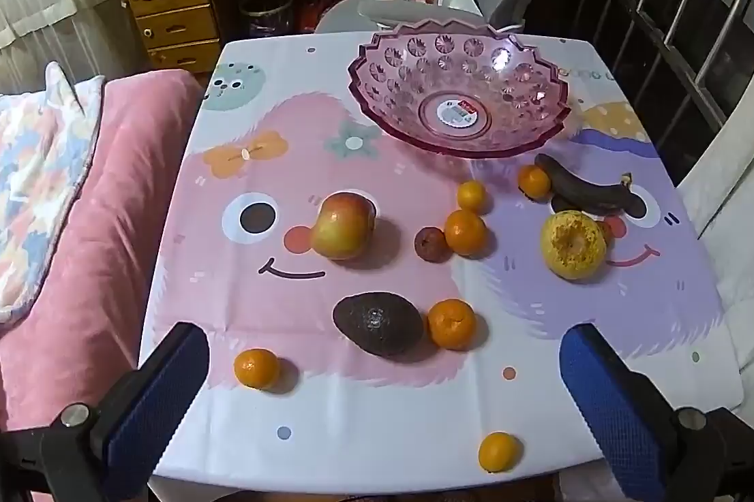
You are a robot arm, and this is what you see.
Question: What is the distance between the yellow spotted fruit @ [573, 244] and the apple @ [343, 225], measured point to point?
Answer: 22.6 cm

Question: Need the closer of the cartoon cloth @ [382, 401] and the pink plastic bowl @ [461, 88] to the camera.
Answer: the cartoon cloth

Question: What's the range from the camera to the apple @ [343, 225]?
Answer: 38.6 cm

Question: Do you think the blackened banana @ [590, 186] or the dark avocado @ [379, 323] is closer to the camera?
Answer: the dark avocado

Question: Estimate the camera's range to the yellow spotted fruit @ [573, 244].
Answer: 38.4 cm

Question: What is the true 3D distance from the blackened banana @ [590, 186] to the small dark red fruit @ [430, 244]?
Answer: 21.0 cm

